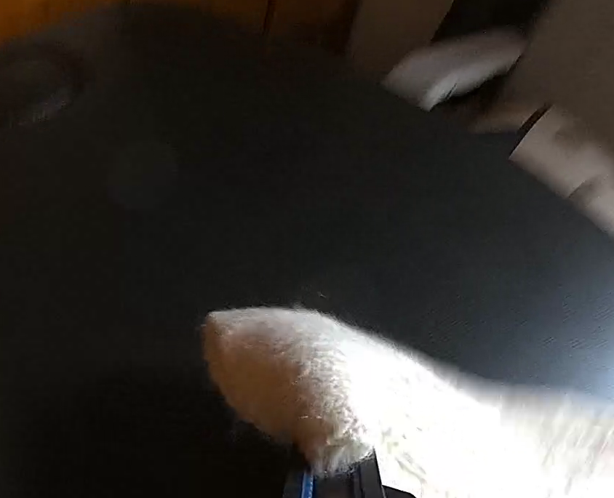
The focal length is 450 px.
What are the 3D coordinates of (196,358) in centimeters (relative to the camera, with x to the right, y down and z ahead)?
(-5.0, 4.8, 19.0)

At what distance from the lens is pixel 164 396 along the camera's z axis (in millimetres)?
176

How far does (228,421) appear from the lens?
175mm

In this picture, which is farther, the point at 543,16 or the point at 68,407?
the point at 543,16

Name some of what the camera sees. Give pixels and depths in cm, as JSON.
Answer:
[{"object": "dark round table", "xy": [50, 276], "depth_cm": 20.0}]

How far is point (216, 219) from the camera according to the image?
24.6 centimetres

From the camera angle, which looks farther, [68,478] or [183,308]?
[183,308]

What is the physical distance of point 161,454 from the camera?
6.28 inches

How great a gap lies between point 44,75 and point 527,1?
2.868 feet

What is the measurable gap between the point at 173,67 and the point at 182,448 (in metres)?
0.307

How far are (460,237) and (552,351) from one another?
0.305ft

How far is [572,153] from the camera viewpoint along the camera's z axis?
61.5cm

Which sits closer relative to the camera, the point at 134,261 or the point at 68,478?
the point at 68,478

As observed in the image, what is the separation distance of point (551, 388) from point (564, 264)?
11.1 cm

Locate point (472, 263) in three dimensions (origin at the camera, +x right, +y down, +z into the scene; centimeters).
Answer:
(10.2, 0.7, 26.3)

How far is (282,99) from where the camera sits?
0.342 metres

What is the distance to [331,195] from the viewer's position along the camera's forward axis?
276mm

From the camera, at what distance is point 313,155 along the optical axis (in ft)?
0.983
